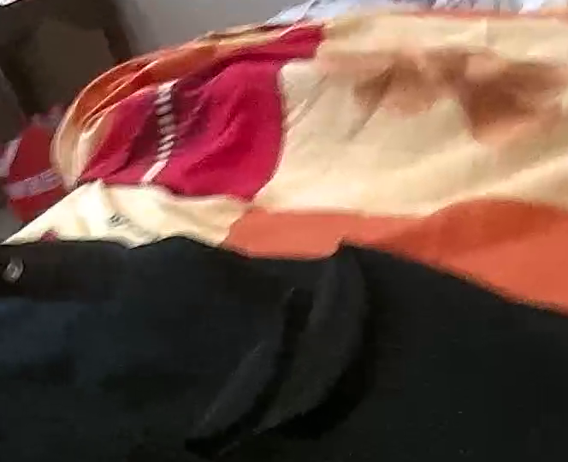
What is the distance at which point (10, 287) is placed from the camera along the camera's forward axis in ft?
0.47

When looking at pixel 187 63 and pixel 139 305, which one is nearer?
pixel 139 305

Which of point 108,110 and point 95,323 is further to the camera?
point 108,110

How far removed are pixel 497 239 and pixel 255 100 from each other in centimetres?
22.7

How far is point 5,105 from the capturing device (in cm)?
219.3

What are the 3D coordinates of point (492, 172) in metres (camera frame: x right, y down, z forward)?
(0.122, -0.039, 0.293)

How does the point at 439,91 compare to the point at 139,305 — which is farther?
the point at 439,91

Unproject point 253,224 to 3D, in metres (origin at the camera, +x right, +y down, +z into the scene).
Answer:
(-0.019, -0.004, 0.335)

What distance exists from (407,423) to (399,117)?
0.791 feet

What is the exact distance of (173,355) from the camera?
21.2 cm

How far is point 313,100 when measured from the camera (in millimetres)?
381

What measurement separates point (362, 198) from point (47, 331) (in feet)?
0.65

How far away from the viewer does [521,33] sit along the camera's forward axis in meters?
0.42

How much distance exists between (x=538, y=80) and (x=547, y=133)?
1.41 inches

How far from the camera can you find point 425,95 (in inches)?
13.05

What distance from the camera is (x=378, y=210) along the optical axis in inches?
12.39

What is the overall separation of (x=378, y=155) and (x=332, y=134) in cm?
4.2

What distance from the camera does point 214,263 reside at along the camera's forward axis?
0.24 metres

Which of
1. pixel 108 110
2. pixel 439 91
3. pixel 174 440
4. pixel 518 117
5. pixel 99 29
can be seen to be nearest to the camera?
pixel 174 440

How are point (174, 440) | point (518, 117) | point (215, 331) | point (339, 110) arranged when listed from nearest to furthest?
point (174, 440) < point (215, 331) < point (518, 117) < point (339, 110)

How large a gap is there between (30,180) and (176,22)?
733 mm

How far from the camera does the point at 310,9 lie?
101.7 cm

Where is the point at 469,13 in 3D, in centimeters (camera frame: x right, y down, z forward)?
(18.7, -22.4, 47.7)
